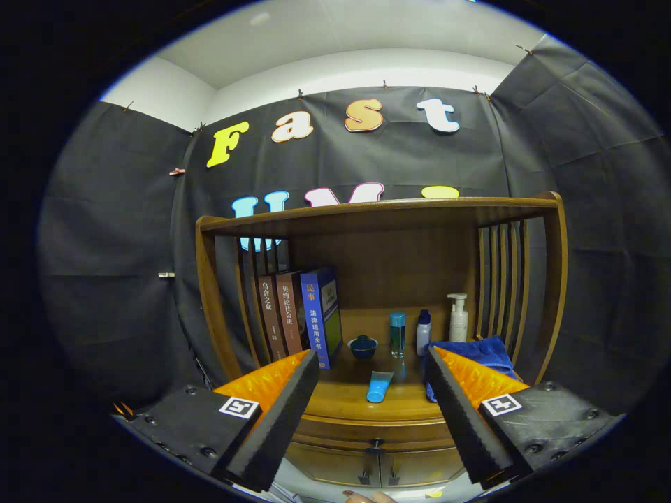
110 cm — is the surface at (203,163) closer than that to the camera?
No.
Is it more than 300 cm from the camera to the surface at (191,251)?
No.
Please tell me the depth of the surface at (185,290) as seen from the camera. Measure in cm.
Around 125.6 cm.
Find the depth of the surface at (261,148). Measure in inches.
Around 62.1 in.
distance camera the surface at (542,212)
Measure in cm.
Around 23.5 cm.
